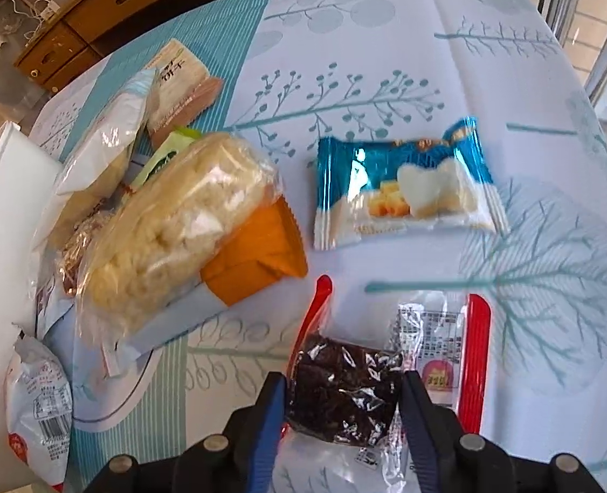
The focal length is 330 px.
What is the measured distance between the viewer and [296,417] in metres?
0.11

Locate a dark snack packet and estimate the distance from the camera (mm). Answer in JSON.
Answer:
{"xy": [347, 392], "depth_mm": 104}

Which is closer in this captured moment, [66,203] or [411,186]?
[411,186]

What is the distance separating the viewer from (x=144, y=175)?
178mm

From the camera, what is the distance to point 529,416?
9.6 centimetres

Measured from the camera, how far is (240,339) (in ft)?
0.48

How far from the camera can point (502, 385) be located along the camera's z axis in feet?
0.34

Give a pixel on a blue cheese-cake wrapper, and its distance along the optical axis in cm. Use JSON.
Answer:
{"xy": [404, 193], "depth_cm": 12.1}

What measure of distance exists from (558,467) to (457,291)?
0.08m

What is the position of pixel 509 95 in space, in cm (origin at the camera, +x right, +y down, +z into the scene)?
(10.8, -8.9, 14.2)

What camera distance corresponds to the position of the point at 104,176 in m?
0.15

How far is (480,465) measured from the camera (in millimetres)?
55

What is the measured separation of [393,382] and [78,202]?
0.18 metres

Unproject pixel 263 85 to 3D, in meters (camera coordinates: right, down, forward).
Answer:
(-0.028, -0.104, 0.194)

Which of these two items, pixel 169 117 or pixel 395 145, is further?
pixel 169 117

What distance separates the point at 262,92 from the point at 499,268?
168mm

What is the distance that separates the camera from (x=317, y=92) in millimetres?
178

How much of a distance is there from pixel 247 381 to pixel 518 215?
14.3 centimetres

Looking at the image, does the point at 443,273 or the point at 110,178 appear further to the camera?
the point at 110,178
